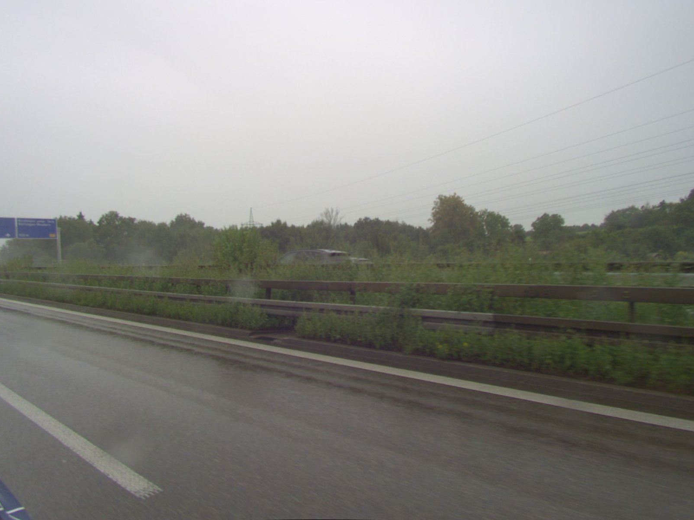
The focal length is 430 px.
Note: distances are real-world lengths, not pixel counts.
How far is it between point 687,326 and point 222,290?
8.77 meters

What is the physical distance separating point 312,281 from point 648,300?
684 cm

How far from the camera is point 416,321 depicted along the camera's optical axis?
6897 millimetres

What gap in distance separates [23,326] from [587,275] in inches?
489

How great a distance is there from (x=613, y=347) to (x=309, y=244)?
22.7 feet

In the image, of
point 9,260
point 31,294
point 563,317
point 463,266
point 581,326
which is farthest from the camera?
point 9,260

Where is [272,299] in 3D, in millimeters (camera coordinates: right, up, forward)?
(-1722, -889, 9923)

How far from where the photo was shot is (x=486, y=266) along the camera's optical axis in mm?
8058

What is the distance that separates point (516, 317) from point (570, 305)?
871mm

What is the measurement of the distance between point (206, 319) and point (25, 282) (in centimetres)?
1676

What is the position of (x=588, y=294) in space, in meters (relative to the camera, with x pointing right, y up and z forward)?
(3.08, -0.43, 5.72)

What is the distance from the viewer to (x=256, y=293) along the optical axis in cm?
993

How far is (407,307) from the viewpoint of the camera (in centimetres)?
806

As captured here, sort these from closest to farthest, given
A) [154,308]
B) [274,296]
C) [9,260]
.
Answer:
[274,296]
[154,308]
[9,260]

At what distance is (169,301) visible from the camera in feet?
37.7

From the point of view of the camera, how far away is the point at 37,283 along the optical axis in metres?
19.5

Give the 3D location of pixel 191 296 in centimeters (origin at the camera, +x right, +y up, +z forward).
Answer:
(-416, -95, 1135)

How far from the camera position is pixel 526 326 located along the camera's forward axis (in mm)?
6019

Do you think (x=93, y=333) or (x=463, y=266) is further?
(x=93, y=333)

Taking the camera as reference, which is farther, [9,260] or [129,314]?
[9,260]

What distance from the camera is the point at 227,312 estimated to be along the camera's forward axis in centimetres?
984

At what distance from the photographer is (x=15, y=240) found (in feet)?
250

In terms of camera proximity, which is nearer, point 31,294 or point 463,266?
point 463,266
